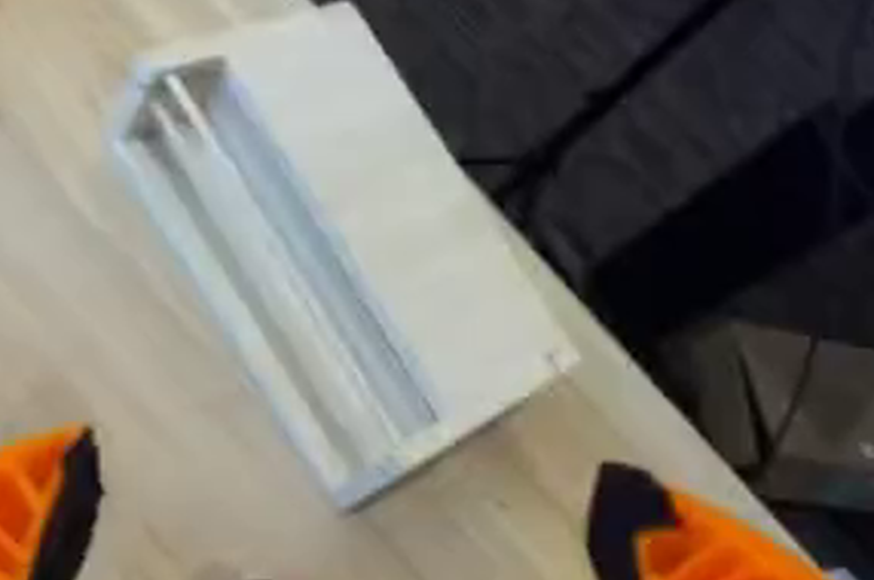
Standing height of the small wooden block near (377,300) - 2 inches
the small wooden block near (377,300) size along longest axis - 7 inches
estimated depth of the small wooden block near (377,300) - 17 inches
